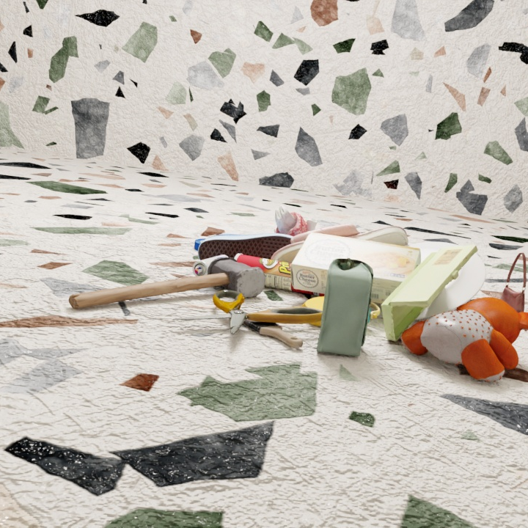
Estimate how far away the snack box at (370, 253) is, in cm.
116.3
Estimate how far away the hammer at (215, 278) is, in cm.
107.5
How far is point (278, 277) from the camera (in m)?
1.206
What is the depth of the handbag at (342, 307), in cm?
94.4
